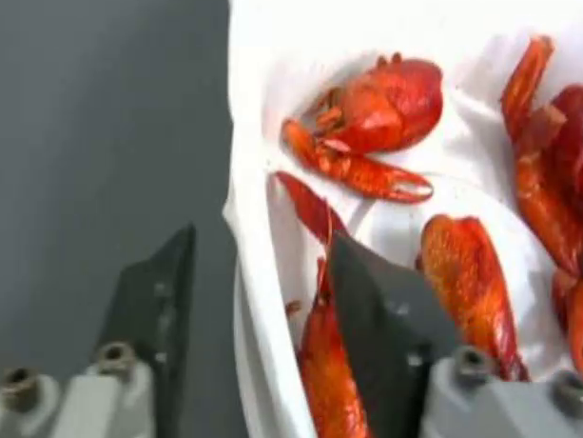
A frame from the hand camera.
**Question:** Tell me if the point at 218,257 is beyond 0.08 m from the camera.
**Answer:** Yes.

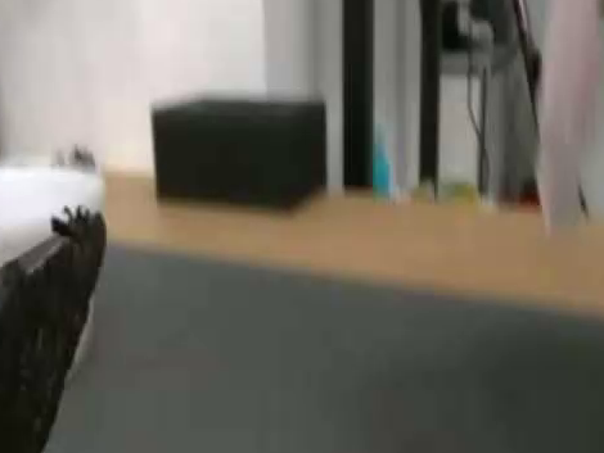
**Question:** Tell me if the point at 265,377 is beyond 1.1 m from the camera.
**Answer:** No.

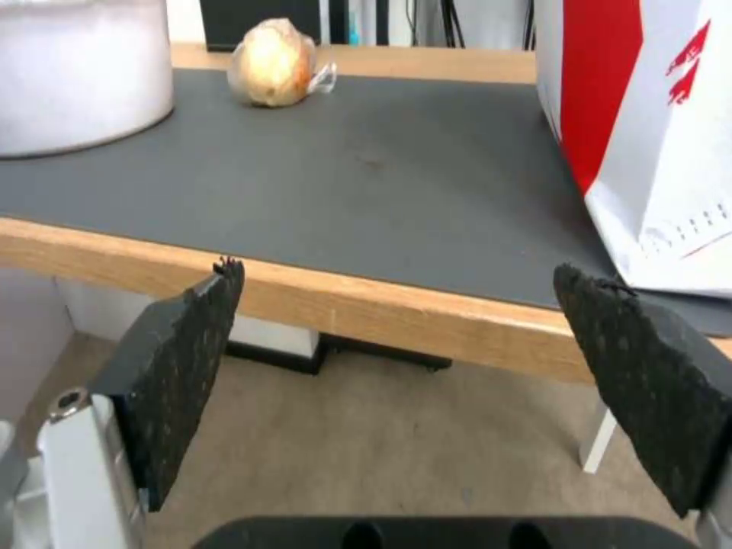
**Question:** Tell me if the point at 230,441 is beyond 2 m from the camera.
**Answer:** No.

